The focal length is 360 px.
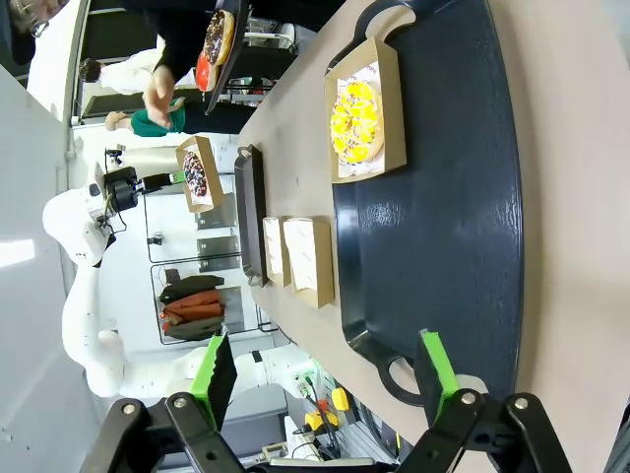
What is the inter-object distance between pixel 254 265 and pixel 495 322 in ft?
2.900

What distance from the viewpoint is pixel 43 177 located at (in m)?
2.936

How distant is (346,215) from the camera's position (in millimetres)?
461

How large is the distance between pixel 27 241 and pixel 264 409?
363.5cm

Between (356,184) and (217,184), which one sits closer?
(356,184)

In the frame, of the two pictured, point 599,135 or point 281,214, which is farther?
point 281,214

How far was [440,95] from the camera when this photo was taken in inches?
11.48

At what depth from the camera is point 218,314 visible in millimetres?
4278

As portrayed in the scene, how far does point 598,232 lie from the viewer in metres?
0.178

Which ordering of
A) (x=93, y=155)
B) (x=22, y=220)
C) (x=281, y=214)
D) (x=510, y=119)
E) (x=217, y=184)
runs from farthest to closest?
(x=93, y=155) → (x=22, y=220) → (x=281, y=214) → (x=217, y=184) → (x=510, y=119)

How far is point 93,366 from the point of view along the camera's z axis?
80.3 centimetres

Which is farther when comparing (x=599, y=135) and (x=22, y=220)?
(x=22, y=220)

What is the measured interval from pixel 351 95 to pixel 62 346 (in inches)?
157.88

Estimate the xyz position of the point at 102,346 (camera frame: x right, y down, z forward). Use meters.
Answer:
(-0.595, 0.279, 0.828)

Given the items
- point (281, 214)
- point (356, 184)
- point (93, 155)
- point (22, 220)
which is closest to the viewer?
point (356, 184)

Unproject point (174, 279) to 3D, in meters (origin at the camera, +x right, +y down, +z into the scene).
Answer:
(-1.808, 0.435, 4.196)

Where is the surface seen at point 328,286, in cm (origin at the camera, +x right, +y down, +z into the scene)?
(1.3, 6.6, 56.3)

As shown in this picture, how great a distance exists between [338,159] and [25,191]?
3.474 m

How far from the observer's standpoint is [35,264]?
2.666m

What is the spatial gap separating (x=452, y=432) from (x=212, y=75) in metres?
0.646

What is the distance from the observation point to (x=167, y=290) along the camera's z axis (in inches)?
158.41

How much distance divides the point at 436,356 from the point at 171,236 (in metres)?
4.478

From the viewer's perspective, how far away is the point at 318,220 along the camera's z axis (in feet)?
1.941
